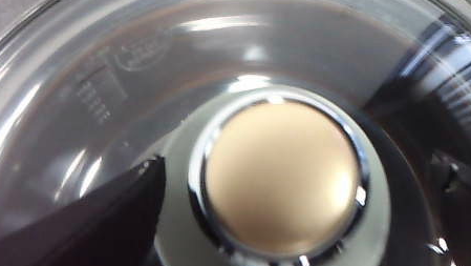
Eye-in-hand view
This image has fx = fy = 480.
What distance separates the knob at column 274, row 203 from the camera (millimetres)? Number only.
117

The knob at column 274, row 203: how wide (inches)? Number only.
1.5

